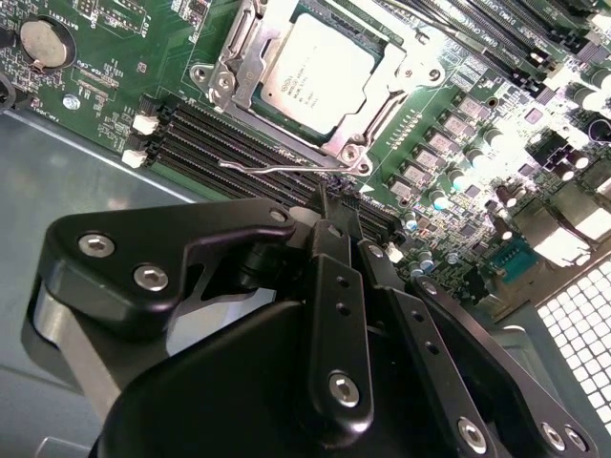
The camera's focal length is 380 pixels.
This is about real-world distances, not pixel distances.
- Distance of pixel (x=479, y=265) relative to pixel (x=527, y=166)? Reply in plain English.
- The distance from pixel (x=527, y=166) to pixel (x=479, y=265) is 2.7 inches.
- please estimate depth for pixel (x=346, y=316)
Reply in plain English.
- The range from the camera to pixel (x=346, y=316) is 3.3 inches.
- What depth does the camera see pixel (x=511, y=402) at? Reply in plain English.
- Seen from the camera, pixel (x=511, y=402) lies at a depth of 3.4 inches.
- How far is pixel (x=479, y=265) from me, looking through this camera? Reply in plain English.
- Pixel (x=479, y=265) appears at a camera distance of 9.3 inches.
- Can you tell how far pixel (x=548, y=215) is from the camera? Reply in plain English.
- Pixel (x=548, y=215) is at a depth of 7.6 inches.
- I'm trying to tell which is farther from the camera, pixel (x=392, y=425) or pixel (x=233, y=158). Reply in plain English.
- Checking pixel (x=392, y=425) against pixel (x=233, y=158), the farther from the camera turns out to be pixel (x=233, y=158).
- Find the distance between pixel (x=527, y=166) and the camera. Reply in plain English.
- Pixel (x=527, y=166) sits 7.7 inches from the camera.
